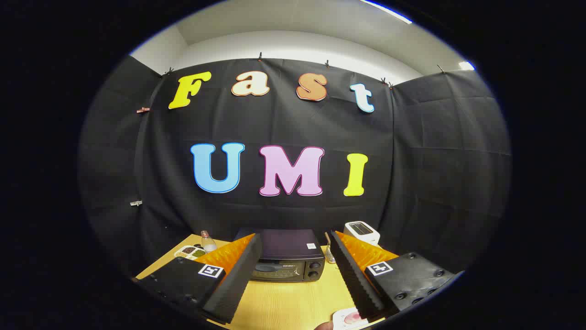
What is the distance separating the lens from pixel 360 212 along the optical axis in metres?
0.944

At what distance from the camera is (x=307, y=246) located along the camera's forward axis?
478 millimetres

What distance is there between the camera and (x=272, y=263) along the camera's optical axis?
1.290 ft

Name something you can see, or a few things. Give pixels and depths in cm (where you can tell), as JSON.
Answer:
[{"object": "tray", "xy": [190, 252], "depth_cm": 52.7}, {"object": "bottle", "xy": [208, 241], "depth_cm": 46.9}, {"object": "toaster", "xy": [361, 231], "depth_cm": 62.6}, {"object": "handle", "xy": [272, 265], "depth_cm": 39.3}, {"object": "food", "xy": [350, 318]}, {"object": "counter", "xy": [293, 305]}]

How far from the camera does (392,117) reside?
0.957 meters

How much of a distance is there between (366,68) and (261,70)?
89.3 centimetres

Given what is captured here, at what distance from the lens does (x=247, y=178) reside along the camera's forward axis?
80.1cm

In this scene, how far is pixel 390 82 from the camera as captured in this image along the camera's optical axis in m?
0.948

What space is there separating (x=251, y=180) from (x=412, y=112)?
1.258 m

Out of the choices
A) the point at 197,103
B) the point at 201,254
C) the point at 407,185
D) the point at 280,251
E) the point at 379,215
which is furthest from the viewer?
the point at 379,215

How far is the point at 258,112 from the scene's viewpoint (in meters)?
0.791

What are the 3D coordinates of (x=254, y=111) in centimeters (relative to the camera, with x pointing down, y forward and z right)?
(-40.0, 78.5, -24.7)

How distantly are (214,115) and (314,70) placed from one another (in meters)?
0.769

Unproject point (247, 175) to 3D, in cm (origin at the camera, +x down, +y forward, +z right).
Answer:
(3.0, 80.0, -27.3)

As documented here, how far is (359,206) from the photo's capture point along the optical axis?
93.8 cm

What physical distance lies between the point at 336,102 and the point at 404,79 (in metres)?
1.067

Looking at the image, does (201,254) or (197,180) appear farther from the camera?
(197,180)

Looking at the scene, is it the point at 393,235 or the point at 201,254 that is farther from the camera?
the point at 393,235
